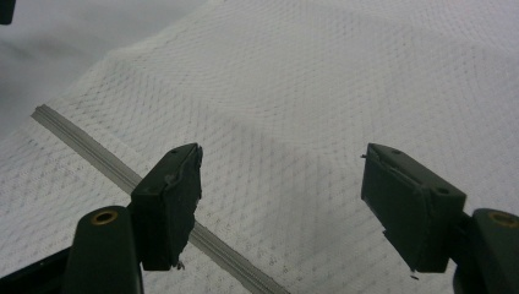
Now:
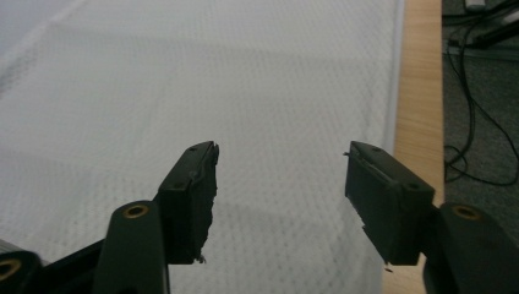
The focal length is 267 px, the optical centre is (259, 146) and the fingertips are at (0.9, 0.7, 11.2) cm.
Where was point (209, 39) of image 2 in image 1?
[441, 32]
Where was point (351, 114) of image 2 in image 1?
out of view
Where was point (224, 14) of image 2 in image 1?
[455, 6]
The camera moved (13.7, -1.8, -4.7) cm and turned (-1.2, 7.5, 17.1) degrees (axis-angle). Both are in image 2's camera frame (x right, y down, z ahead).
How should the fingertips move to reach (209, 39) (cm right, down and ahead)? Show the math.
Match in image 1: (441, 32)
Lens distortion: small
Without the rotation = (441, 32) rotated by (1.2, -7.5, -17.1) degrees = (357, -8)
Shift in x = 357 - 209 = 148 px
Pixels from centre = 357 - 259 = 98 px
Depth = (focal length * move right - pixels from centre * move ahead) / shift = (267 * 13.7 - 98 * (-4.7)) / 148 = (3657.9 - (-460.6)) / 148 = 4118.5 / 148 = 27.8 cm
Right of the camera = (x - centre x) * depth / focal length = (209 - 259) * 27.8 / 267 = -5.2 cm
Down from the camera = (y - centre y) * depth / focal length = (39 - 146) * 27.8 / 267 = -11.1 cm
Offset = (right, down, depth) - fingertips = (-5.2, -11.1, 27.8) - (0.9, 0.7, 11.2) = (-6.1, -11.8, 16.6) cm
Would the fingertips close on that exact spot? no
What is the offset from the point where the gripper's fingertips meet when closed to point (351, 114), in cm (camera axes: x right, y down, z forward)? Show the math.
Match in image 1: out of view, so can't triangulate
Estimated depth ~ 21.3 cm
Right of the camera = (x - centre x) * depth / focal length = (351 - 259) * 21.3 / 267 = 7.3 cm
Down from the camera = (y - centre y) * depth / focal length = (114 - 146) * 21.3 / 267 = -2.6 cm
Offset = (right, down, depth) - fingertips = (7.3, -2.6, 21.3) - (0.9, 0.7, 11.2) = (6.4, -3.3, 10.1) cm
Would the fingertips close on that exact spot? no
